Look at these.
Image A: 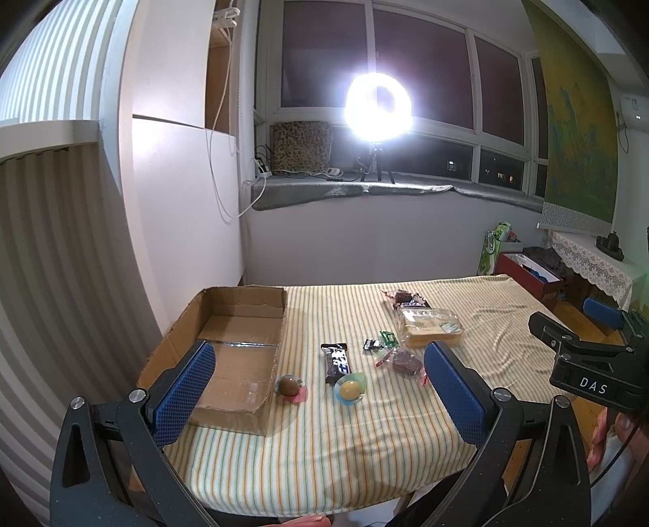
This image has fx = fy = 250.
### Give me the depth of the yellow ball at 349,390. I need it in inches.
11.3 inches

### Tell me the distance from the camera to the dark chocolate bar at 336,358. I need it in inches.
13.2 inches

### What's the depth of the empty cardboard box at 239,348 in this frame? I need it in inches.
14.5 inches

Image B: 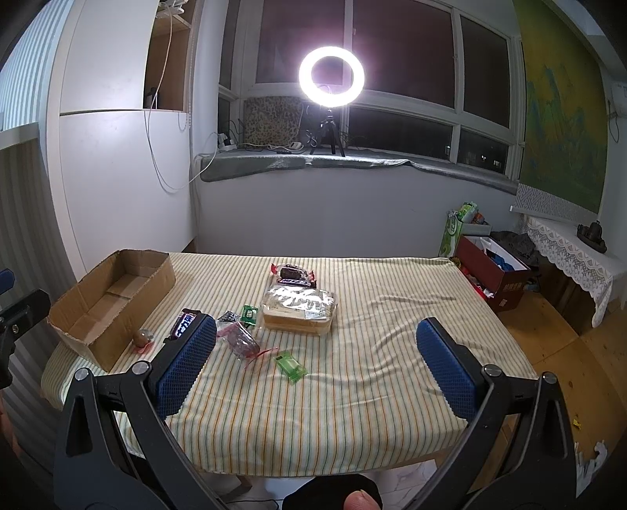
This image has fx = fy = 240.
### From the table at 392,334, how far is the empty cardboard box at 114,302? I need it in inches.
19.6 inches

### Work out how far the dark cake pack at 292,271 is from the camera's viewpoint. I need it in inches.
17.4 inches

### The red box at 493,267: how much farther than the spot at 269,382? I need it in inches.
15.9 inches

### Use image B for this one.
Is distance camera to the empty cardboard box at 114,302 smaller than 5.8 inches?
no

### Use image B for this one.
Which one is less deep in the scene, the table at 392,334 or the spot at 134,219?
the table at 392,334

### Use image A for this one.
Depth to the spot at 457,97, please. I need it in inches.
52.3 inches

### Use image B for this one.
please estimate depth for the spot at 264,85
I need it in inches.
50.2 inches

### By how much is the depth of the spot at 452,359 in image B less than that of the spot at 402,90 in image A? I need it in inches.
27.7 inches

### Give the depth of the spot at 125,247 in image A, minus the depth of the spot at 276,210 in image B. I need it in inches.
-25.8 inches

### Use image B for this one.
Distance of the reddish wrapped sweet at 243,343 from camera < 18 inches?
yes

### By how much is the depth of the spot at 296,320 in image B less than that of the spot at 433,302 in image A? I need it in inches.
6.5 inches

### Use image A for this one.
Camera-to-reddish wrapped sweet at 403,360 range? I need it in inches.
12.3 inches

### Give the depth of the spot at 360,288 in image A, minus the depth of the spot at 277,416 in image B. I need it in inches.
13.2 inches

